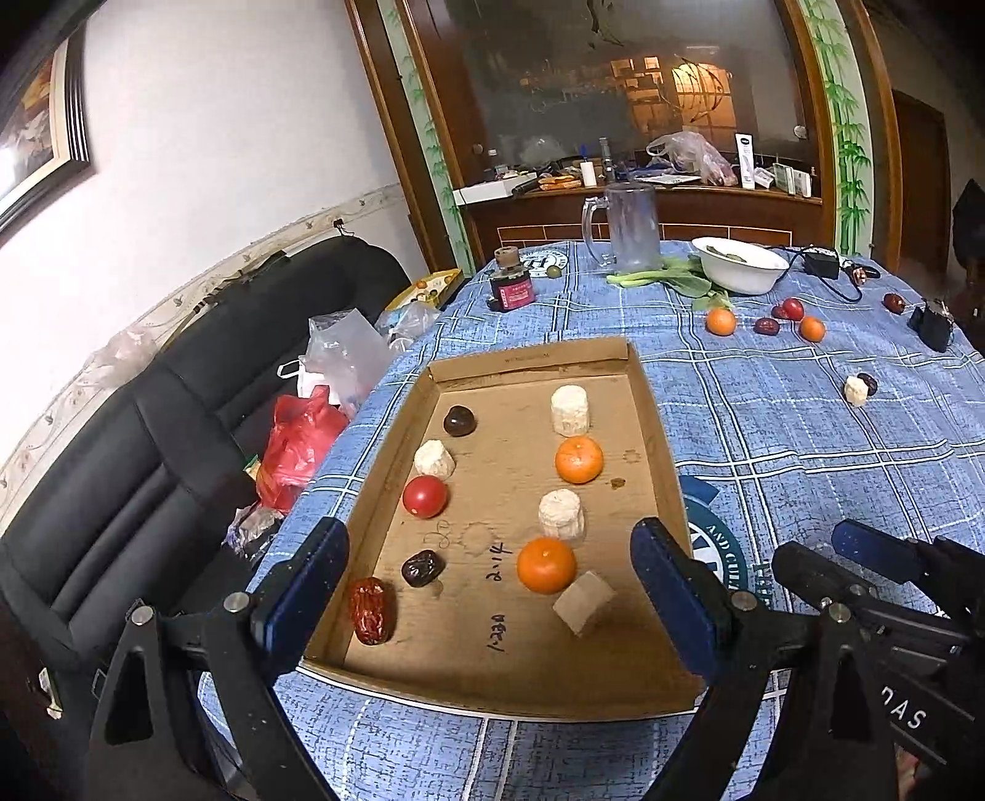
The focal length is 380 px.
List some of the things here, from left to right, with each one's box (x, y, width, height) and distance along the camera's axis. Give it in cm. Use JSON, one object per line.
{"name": "red plastic bag", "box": [256, 385, 92, 128], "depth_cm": 67.8}
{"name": "shallow cardboard box", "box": [304, 338, 397, 382], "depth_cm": 19.1}
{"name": "dried red date", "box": [350, 577, 43, 69], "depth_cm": 19.2}
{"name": "red cherry tomato", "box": [402, 475, 46, 44], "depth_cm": 25.6}
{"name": "white cylindrical food piece", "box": [414, 440, 42, 41], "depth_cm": 28.6}
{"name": "dark brown round fruit", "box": [443, 405, 34, 32], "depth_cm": 32.4}
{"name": "white cylindrical food piece", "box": [539, 489, 46, 53], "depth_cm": 21.0}
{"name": "white cylindrical food piece", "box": [551, 385, 39, 52], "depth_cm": 28.7}
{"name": "white cylindrical food piece", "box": [553, 571, 63, 65], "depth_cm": 16.5}
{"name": "clear glass mug", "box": [582, 182, 80, 91], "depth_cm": 45.4}
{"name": "white bowl", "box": [692, 237, 97, 58], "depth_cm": 36.3}
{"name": "dark brown round fruit", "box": [754, 317, 27, 19], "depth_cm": 33.9}
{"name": "red cherry tomato", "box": [781, 298, 24, 23], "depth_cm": 34.4}

